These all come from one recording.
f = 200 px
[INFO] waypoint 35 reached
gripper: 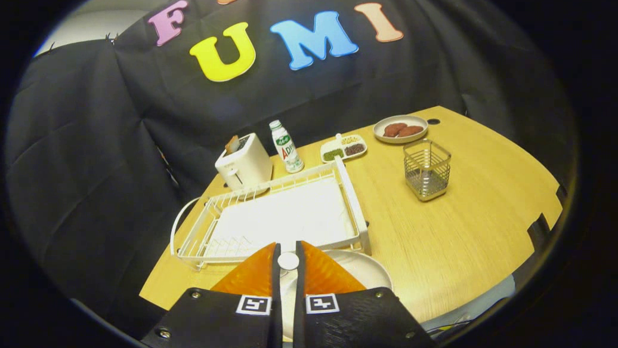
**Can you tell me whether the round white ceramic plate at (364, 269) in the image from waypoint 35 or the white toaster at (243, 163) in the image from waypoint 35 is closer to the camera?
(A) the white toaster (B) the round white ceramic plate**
B

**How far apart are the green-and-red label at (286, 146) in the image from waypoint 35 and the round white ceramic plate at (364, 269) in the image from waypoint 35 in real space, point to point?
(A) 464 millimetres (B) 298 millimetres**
A

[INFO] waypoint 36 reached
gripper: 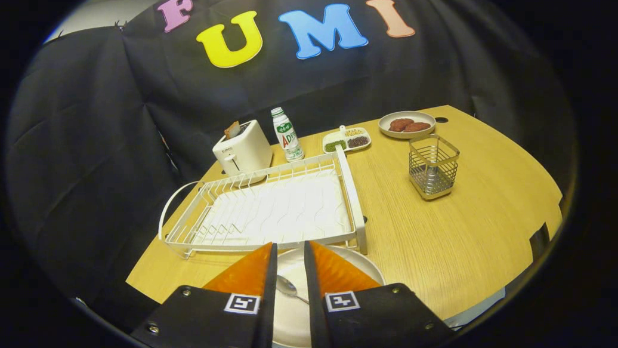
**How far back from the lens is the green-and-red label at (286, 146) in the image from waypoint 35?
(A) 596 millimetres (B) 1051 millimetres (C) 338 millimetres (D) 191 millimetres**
A

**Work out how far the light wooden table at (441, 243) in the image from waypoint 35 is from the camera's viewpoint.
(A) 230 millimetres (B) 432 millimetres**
A

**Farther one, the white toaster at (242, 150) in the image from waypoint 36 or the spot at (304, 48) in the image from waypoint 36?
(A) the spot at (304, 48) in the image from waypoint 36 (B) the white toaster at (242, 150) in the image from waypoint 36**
A

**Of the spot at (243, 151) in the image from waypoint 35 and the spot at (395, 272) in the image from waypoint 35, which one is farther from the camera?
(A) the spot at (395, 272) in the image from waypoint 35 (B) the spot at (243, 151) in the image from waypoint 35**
B

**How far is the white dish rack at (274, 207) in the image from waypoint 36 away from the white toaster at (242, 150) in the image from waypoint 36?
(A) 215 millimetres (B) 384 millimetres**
A

